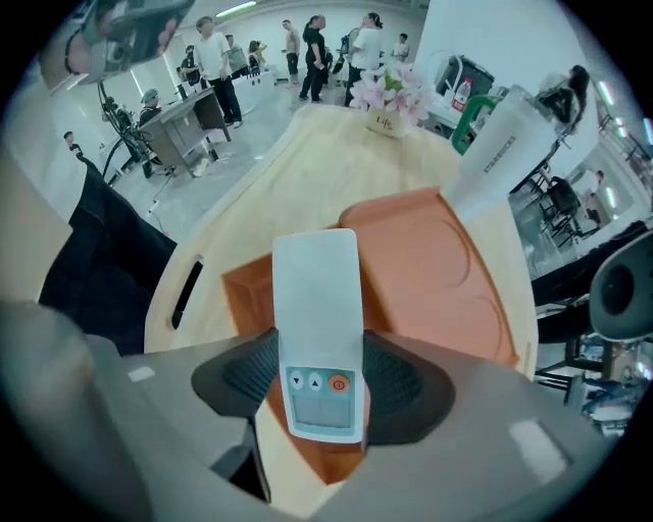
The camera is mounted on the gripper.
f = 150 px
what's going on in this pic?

A gripper holds a white remote over an open orange-brown box on a wooden table, with pink flowers on the table and people standing in the room behind.

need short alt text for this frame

Gripper holding white remote above open box

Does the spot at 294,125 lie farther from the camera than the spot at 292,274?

Yes

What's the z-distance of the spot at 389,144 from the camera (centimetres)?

32.8

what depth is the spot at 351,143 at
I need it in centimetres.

32.2

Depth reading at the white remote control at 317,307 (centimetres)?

9.9

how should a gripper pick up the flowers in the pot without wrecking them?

grip the pot, not the petals

